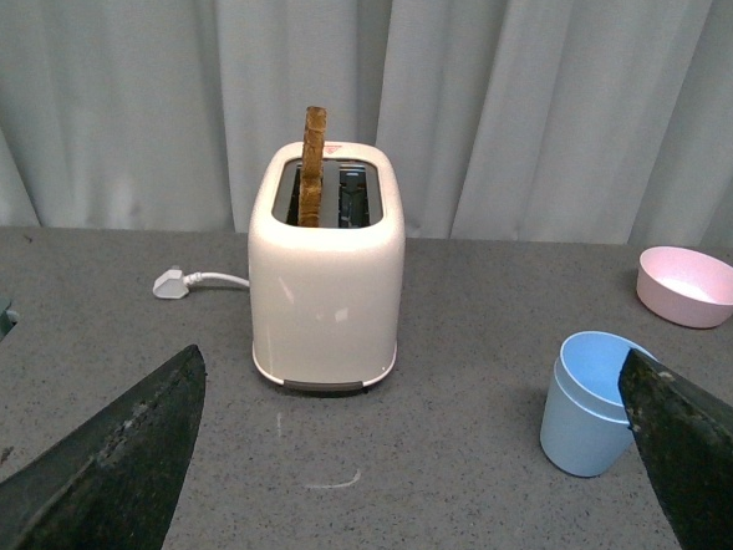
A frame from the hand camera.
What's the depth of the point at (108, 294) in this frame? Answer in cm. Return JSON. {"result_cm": 56.5}
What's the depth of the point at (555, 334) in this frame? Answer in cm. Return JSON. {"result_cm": 55.0}
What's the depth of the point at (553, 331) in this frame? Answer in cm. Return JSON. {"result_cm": 55.4}
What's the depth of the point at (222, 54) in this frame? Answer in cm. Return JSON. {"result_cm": 56.8}
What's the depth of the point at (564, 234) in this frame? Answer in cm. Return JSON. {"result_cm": 71.5}
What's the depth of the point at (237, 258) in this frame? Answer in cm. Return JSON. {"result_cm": 63.8}
